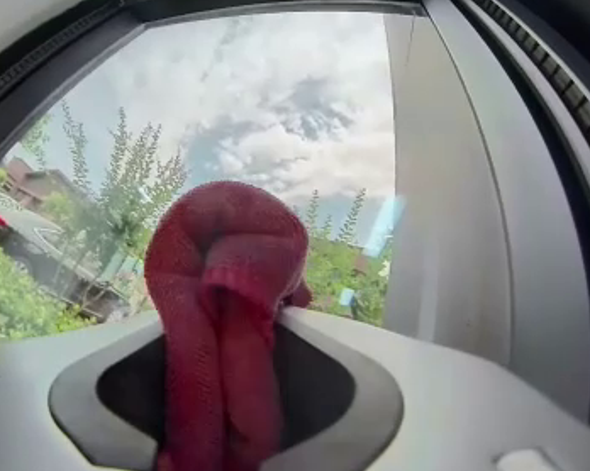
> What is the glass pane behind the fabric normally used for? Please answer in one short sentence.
It lets in light and lets people see outside.
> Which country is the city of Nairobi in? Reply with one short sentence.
Nairobi is in Kenya.
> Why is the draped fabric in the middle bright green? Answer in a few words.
It's red, not green.
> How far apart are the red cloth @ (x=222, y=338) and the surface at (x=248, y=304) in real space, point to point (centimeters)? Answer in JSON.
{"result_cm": 1.5}
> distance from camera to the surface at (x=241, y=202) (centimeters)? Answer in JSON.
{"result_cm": 8.7}
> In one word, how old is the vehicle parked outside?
Unknown
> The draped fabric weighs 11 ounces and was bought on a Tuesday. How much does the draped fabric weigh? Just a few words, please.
11 ounces
